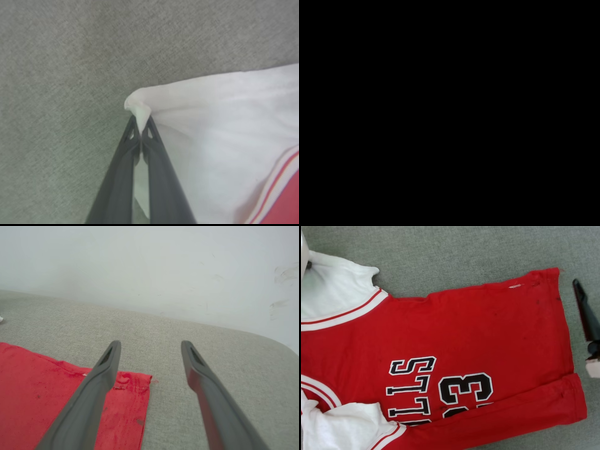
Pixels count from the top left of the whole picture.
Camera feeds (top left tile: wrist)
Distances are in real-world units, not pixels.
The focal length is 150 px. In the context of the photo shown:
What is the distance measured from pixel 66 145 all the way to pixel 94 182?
0.108ft

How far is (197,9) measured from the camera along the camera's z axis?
80 mm

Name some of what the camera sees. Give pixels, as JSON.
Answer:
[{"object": "sleeve", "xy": [230, 124]}]

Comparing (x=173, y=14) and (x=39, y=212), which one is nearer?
(x=173, y=14)

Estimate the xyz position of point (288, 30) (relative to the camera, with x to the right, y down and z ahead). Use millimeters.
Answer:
(80, -47, 82)

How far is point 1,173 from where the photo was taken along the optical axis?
10.6 cm

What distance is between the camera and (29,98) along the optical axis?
92mm

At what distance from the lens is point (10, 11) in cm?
8.1

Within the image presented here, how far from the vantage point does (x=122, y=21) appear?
3.20 inches

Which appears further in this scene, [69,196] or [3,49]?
[69,196]

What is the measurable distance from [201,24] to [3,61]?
0.12 meters

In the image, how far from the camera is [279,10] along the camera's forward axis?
79mm

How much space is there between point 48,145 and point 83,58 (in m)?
0.06

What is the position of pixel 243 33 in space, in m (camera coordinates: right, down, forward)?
(0.053, -0.044, 0.082)

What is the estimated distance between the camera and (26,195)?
0.362 feet

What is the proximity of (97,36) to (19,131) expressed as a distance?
81 millimetres

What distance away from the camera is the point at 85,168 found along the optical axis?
104mm
